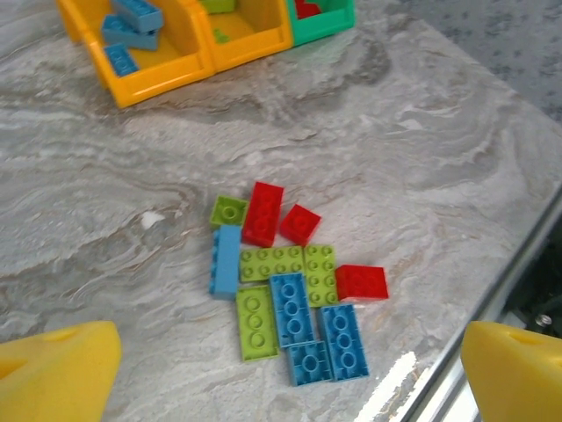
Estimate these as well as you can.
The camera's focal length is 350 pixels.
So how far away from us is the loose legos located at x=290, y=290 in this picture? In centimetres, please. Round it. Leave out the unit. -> 32
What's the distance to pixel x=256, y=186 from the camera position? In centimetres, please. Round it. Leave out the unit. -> 36
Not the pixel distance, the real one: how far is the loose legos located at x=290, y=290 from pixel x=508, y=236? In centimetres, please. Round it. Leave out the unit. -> 30
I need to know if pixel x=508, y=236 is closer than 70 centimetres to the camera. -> yes
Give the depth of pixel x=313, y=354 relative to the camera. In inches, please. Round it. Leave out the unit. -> 12
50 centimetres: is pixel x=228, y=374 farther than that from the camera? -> no
